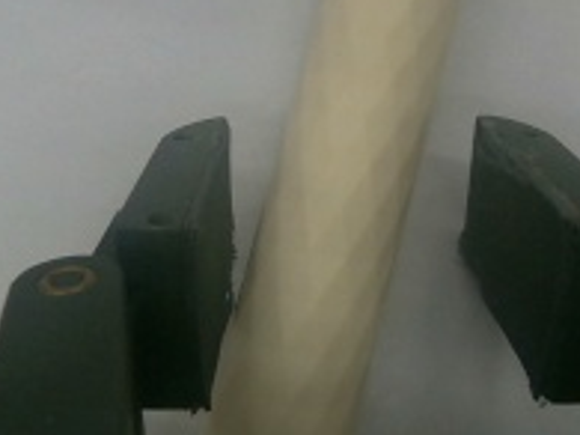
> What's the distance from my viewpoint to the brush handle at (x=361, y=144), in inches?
Approx. 3.7 in.
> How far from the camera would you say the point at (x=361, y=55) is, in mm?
Approx. 90 mm.
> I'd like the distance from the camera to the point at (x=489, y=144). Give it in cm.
Approx. 8.4 cm.
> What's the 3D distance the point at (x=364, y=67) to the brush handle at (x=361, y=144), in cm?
Approx. 1.1 cm.
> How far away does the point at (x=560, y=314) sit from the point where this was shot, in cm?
Approx. 6.8 cm.
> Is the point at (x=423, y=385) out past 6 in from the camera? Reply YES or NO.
NO.
